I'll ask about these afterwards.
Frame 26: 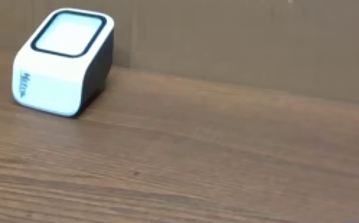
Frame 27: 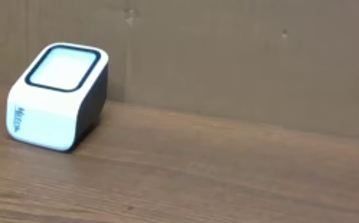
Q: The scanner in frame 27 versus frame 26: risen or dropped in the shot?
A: dropped
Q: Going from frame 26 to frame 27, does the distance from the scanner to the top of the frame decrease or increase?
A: increase
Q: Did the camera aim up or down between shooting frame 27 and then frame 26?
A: down
